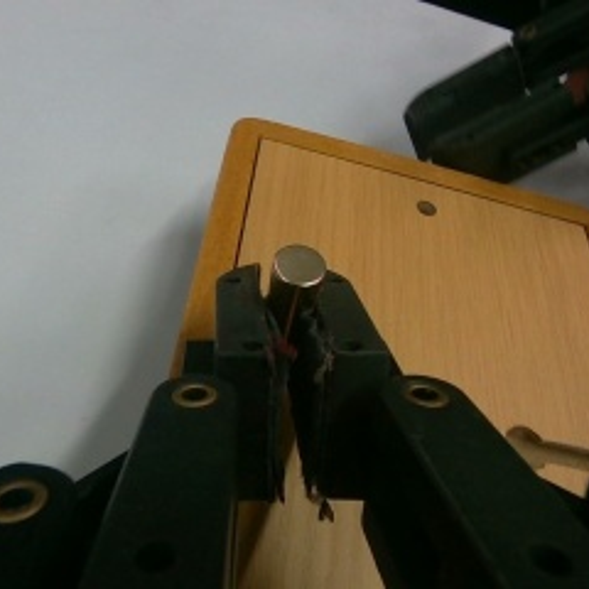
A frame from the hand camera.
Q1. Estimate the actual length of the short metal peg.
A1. 1.2 centimeters

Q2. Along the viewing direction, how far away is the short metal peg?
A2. 8.5 centimeters

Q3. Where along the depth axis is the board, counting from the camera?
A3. 12.7 centimeters

